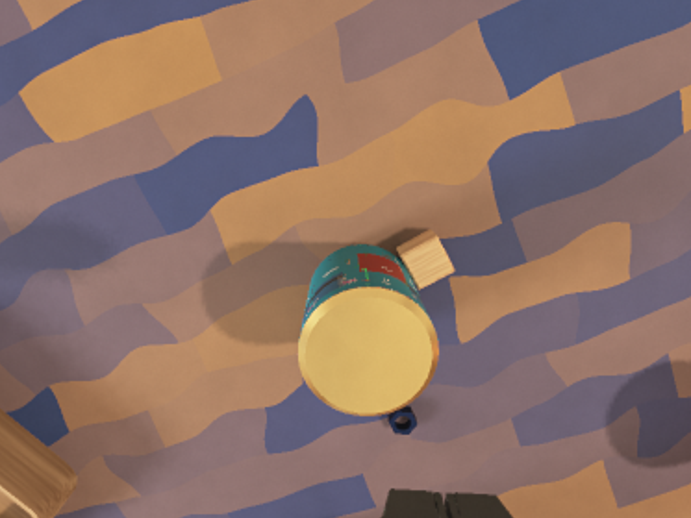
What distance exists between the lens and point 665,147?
349mm

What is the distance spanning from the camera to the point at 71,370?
1.259ft

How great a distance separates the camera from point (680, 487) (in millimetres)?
412

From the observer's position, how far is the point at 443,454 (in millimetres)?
403

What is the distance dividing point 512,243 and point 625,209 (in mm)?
78

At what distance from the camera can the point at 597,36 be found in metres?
0.333

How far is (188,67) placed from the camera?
1.099 feet

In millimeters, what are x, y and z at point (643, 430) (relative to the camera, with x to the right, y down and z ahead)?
(234, 136, 399)

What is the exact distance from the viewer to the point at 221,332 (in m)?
0.377

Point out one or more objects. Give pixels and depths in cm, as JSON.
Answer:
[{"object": "can", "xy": [365, 333], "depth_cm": 26.1}, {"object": "nut", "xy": [404, 426], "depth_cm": 39.2}, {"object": "block", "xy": [425, 259], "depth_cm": 33.8}]

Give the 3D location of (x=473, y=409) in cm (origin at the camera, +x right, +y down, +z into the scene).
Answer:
(9.9, 11.9, 39.4)

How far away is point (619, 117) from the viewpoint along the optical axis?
34.4cm
